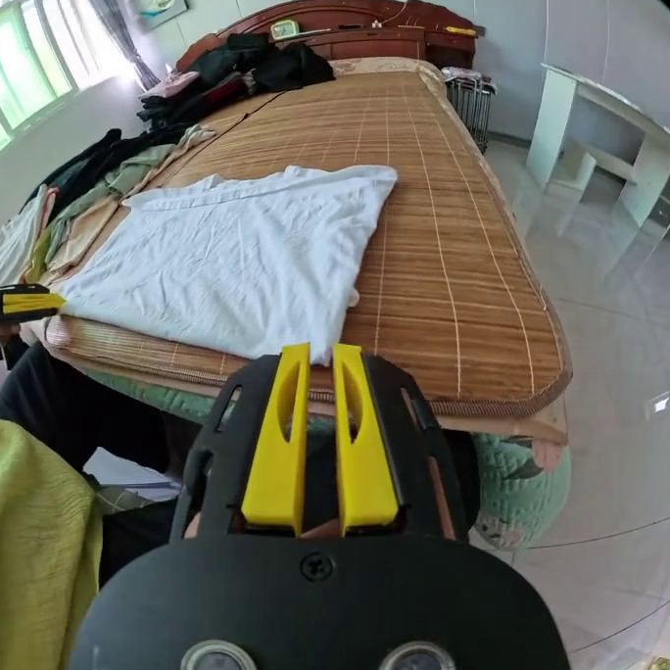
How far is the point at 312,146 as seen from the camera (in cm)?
57.0

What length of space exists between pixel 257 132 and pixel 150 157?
1.188 feet

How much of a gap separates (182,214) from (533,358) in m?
0.60

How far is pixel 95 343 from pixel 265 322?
27.2 centimetres

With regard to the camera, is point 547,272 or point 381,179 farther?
point 547,272

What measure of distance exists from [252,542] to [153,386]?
29.9 centimetres

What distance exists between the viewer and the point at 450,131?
1.831ft

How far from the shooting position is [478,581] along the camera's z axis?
3.6 centimetres

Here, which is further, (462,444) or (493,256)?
(493,256)

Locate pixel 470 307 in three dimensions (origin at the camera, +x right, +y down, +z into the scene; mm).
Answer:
(130, -29, 244)

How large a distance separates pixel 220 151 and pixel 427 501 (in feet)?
3.02

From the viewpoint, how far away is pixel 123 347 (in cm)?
27.5

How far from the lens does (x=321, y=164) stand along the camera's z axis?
503 millimetres

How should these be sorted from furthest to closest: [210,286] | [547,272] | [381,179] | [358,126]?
[547,272]
[358,126]
[381,179]
[210,286]

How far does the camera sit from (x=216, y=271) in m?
0.32

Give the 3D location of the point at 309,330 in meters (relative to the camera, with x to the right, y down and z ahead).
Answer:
(-0.021, -0.004, 0.220)

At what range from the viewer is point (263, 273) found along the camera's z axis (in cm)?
29.2

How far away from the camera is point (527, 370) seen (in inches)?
7.92

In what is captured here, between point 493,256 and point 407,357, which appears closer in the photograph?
point 407,357

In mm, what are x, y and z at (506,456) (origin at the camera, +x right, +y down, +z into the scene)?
(169, 114, 217)

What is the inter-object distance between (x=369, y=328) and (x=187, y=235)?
0.37 m

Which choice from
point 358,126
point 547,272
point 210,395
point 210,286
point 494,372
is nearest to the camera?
point 494,372

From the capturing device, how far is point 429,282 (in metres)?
0.28
